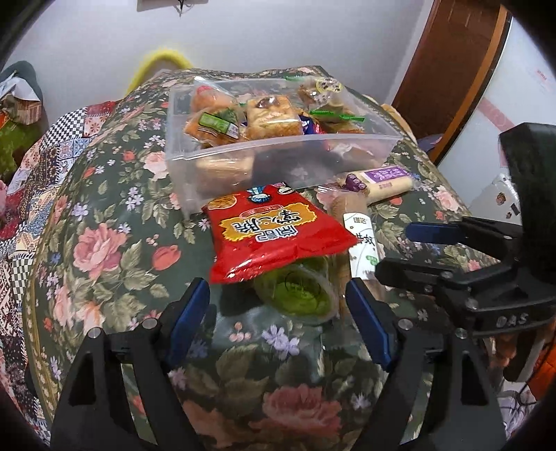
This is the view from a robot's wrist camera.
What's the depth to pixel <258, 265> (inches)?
around 4.3in
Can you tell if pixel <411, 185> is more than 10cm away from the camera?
yep
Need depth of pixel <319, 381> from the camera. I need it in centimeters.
around 11.3cm
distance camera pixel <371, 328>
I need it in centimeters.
around 7.5cm
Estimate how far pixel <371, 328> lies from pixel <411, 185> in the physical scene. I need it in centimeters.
around 23.3cm
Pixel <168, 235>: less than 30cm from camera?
yep
